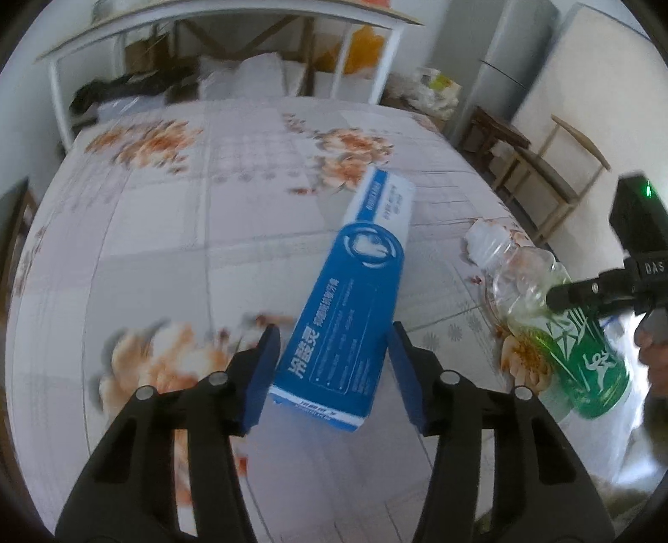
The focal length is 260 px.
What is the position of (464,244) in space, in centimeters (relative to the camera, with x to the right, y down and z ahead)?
(13.3, -2.7, 24.1)

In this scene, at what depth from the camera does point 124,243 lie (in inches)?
6.22

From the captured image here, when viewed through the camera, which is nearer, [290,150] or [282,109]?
[290,150]

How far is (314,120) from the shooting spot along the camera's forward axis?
34.5cm

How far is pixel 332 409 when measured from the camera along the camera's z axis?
0.099m

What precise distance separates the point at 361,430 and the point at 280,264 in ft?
0.397

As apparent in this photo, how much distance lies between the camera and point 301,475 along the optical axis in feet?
0.338

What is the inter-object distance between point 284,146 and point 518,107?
1.954m

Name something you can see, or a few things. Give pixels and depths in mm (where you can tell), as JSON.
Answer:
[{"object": "floral tablecloth", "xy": [164, 233], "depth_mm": 173}, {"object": "bottle", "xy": [557, 335]}]

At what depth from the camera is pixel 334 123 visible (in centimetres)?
35.1

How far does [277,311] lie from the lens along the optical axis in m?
0.158

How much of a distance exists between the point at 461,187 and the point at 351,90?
138.8 centimetres

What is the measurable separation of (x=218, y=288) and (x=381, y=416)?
0.128m

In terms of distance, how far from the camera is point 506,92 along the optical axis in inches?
47.51

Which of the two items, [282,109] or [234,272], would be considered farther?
[282,109]

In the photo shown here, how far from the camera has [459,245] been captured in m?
0.237

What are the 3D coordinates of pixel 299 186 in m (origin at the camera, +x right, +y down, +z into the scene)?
(-0.033, -0.082, 0.239)

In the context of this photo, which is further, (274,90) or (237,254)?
(274,90)
